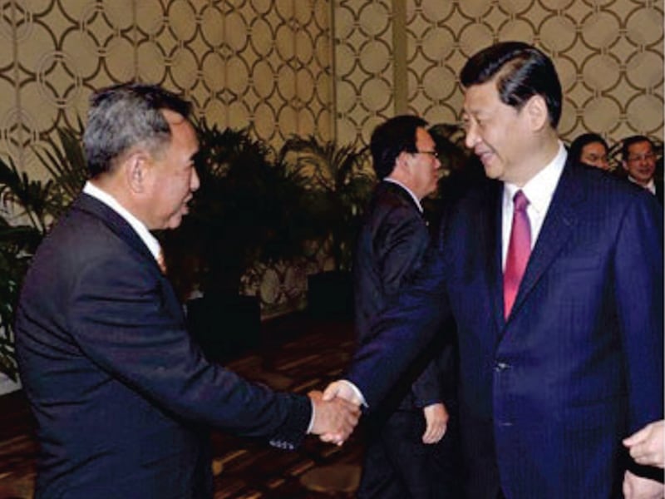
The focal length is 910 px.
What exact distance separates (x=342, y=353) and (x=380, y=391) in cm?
402

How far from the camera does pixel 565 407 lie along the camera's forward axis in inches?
80.4

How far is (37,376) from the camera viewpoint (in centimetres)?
189

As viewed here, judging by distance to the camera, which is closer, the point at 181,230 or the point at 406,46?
the point at 181,230

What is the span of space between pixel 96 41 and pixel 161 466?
4.97 meters

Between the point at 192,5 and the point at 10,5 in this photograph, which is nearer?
the point at 10,5

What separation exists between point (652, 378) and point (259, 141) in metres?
6.21

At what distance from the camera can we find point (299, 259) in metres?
8.59

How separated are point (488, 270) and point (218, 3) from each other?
5989mm

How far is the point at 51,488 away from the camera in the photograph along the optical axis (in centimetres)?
190

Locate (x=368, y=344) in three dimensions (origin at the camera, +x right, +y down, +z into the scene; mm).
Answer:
(105, 276, 2629)

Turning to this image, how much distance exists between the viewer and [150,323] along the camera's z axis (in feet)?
6.16

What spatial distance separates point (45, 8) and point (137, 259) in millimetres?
4574

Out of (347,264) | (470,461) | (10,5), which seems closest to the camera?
(470,461)

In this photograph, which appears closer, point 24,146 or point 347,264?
point 24,146

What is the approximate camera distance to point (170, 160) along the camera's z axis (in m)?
2.03

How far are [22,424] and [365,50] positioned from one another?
18.5 ft

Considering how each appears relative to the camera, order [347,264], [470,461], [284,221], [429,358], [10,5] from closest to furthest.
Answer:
1. [470,461]
2. [429,358]
3. [10,5]
4. [284,221]
5. [347,264]

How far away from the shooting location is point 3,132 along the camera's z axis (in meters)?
5.65

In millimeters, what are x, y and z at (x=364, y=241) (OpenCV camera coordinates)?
(113, -28, 3193)

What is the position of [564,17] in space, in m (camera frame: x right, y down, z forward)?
(2.18, -2.19, 8.52)

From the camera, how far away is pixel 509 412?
2094 millimetres

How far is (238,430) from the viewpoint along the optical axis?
6.67 feet
